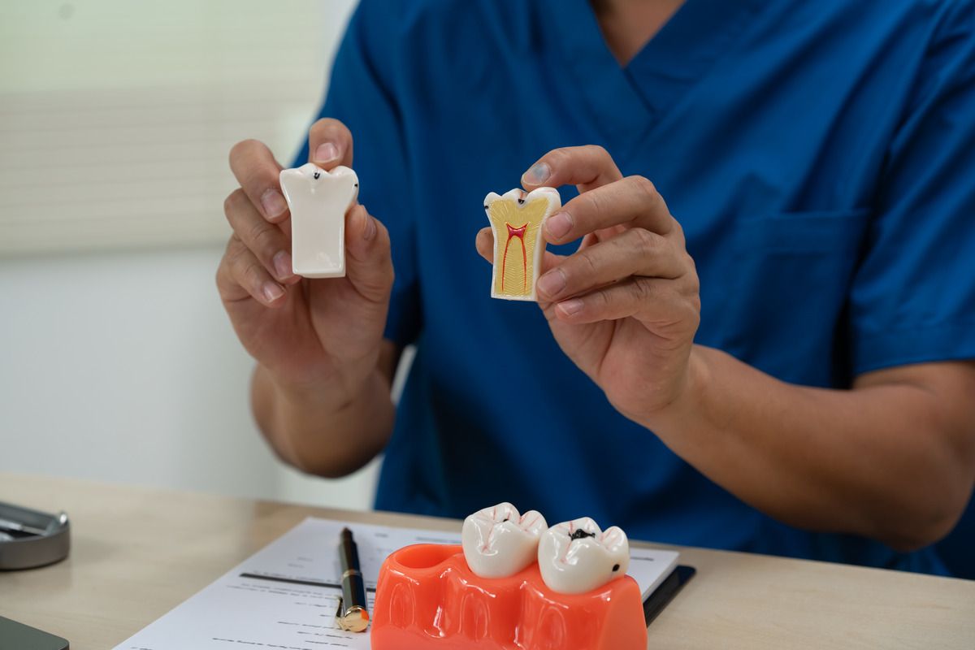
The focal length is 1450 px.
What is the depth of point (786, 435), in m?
0.707
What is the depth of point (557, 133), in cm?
79.8
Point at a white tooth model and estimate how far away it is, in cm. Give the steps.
Position in the image: (318, 218)
Opposite edges: (318, 167), (318, 277)
Size in the image = 277 - 167 = 110 px
True size ≈ 4.6 cm
Distance from the camera = focal length * true size / size in the image = 1450 * 4.6 / 110 = 60.6 cm
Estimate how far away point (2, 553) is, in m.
0.629
